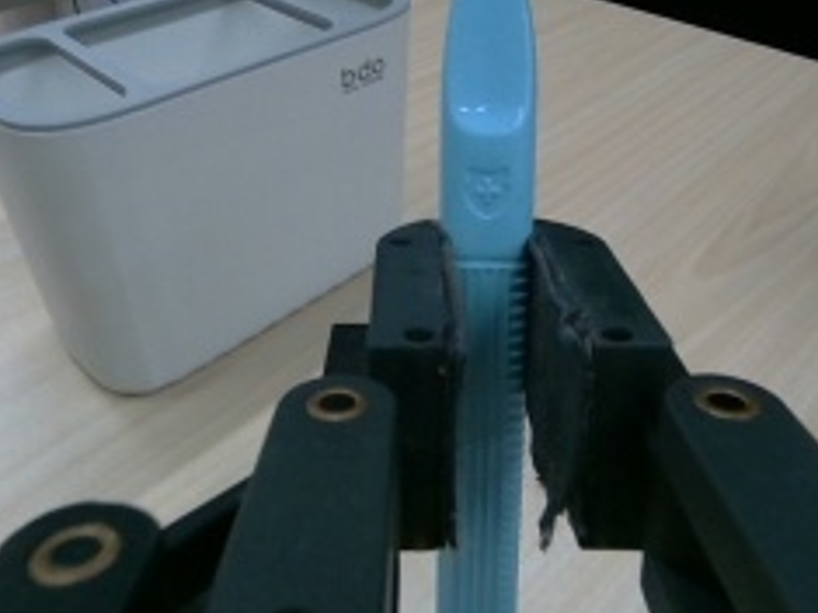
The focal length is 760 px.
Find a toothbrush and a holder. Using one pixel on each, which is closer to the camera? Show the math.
Toothbrush: at (489, 127), depth ≈ 9.4 cm
Holder: at (193, 179), depth ≈ 23.3 cm
Compare the depths: 9.4 < 23.3
Closer to the camera: toothbrush
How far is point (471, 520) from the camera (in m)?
0.107
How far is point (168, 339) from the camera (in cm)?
25.8
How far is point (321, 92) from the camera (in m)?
0.253
